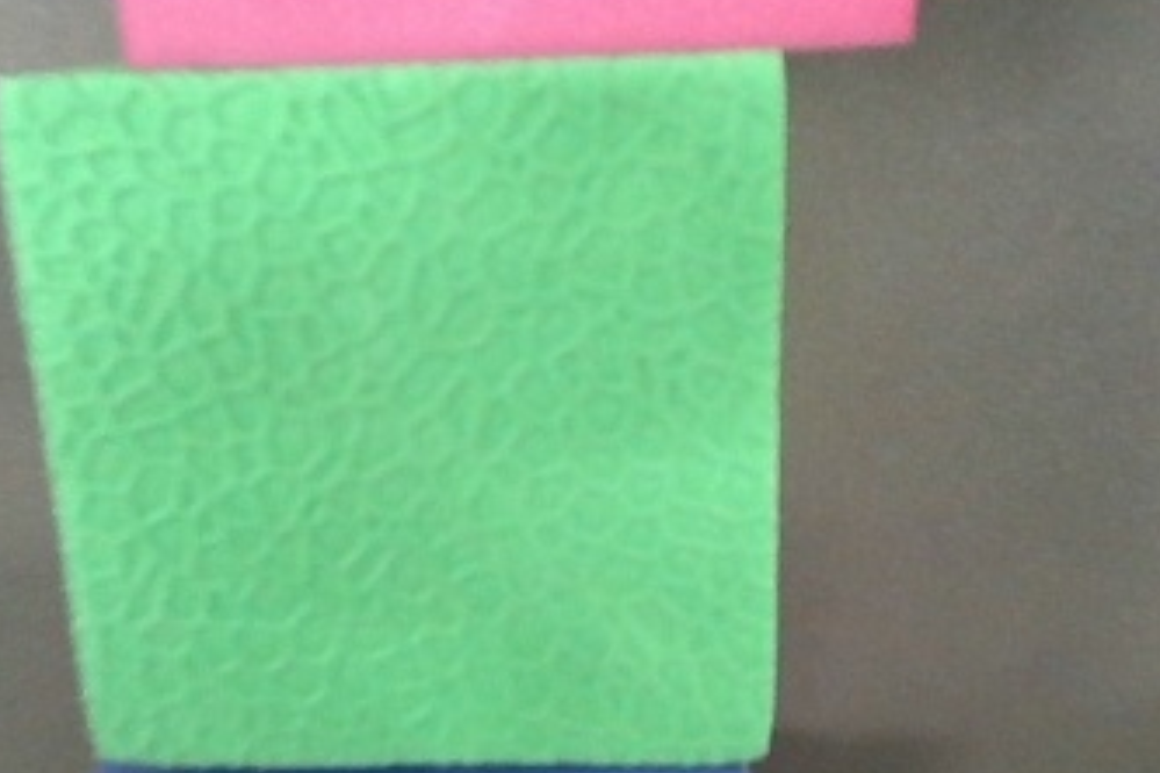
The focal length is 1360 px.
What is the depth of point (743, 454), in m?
0.110
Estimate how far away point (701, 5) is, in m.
0.110
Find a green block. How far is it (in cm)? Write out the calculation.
Location: (409, 342)
Opposite edges: (43, 409), (775, 409)
Size in the image = 775 - 43 = 732 px
True size ≈ 6.0 cm
Depth = focal length * true size / size in the image = 1360 * 6.0 / 732 = 11.1 cm
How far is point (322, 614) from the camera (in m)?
0.116
